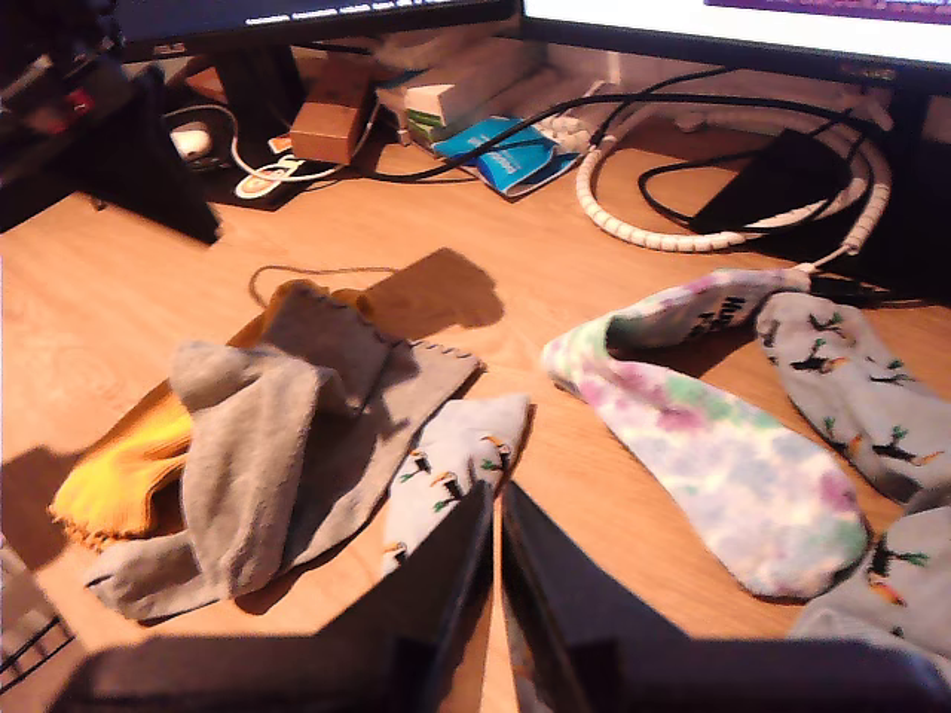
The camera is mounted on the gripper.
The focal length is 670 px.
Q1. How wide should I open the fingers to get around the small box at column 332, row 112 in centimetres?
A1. 6.5

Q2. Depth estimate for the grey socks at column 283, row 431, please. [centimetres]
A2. 34.2

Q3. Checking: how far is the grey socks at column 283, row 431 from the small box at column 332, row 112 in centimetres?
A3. 40.6

